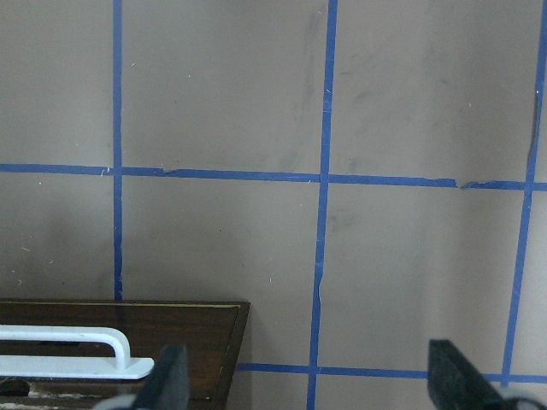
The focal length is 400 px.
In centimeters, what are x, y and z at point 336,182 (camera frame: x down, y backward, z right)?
(-2.7, -46.9, 7.2)

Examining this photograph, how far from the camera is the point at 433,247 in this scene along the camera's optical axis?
475mm

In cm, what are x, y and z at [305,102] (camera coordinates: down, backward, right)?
(-11.9, -45.9, 3.5)

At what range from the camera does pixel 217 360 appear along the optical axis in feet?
1.187

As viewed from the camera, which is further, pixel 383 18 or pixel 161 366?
pixel 383 18

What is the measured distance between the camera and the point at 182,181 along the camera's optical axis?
0.474 m

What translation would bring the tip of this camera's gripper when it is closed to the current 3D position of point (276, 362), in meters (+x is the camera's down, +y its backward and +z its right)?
(0.140, -0.338, -0.010)

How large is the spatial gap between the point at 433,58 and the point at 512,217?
0.208 m

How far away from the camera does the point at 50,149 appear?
473mm

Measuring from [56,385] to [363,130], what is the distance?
1.290 ft

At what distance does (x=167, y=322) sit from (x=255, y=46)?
325 mm

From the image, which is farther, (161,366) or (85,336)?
(85,336)

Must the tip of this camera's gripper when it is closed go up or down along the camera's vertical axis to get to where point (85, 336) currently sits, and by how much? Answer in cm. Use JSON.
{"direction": "down", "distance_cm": 5.7}

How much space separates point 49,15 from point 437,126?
18.23 inches

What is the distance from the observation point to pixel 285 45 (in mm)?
452

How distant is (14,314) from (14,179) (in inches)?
6.29

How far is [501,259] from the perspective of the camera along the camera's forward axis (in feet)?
1.558

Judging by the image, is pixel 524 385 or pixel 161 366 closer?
pixel 161 366

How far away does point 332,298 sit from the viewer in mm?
486

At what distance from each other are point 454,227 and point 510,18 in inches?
9.57

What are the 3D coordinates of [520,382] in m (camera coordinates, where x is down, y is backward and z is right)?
(0.221, -0.493, 0.306)

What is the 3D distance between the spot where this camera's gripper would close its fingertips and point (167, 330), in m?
0.304

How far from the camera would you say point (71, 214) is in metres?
0.483

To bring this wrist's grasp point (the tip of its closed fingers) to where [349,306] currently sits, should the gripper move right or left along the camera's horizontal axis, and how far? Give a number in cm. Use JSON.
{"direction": "right", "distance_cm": 8.0}

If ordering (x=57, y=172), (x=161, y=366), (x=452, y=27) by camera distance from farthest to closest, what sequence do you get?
(x=57, y=172) > (x=452, y=27) > (x=161, y=366)

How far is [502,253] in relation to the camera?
18.66 inches

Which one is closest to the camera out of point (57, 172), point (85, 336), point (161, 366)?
point (161, 366)
